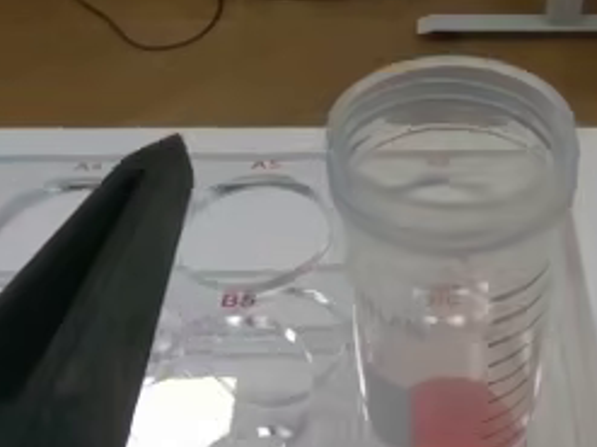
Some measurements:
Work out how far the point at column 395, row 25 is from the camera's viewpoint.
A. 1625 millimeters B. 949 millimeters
A. 1625 millimeters

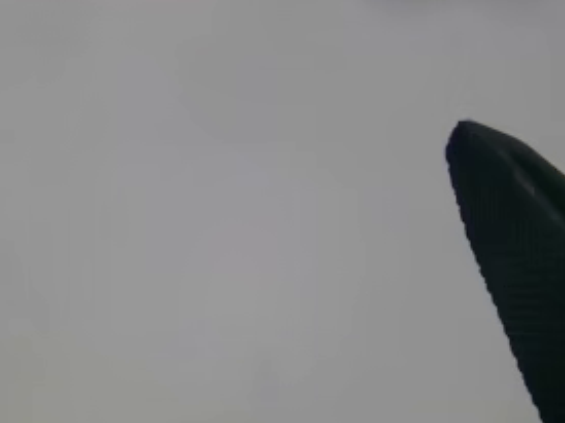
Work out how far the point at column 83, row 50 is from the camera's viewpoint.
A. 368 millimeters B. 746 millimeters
A. 368 millimeters

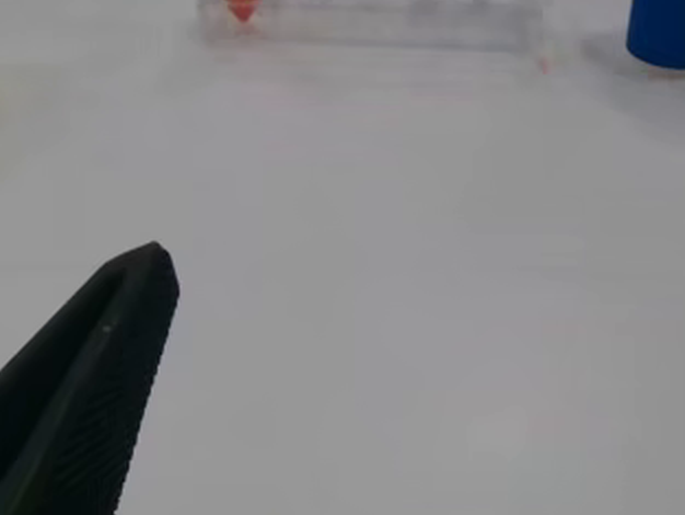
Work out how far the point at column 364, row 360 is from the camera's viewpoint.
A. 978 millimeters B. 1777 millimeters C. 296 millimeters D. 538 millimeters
C. 296 millimeters

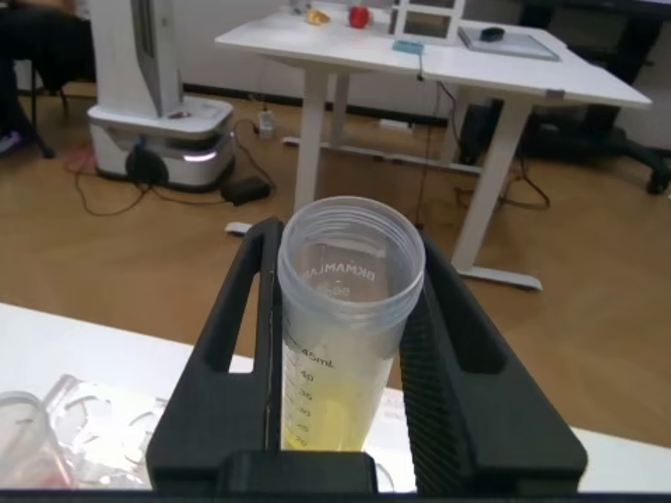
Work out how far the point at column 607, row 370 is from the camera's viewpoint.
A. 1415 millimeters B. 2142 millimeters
A. 1415 millimeters

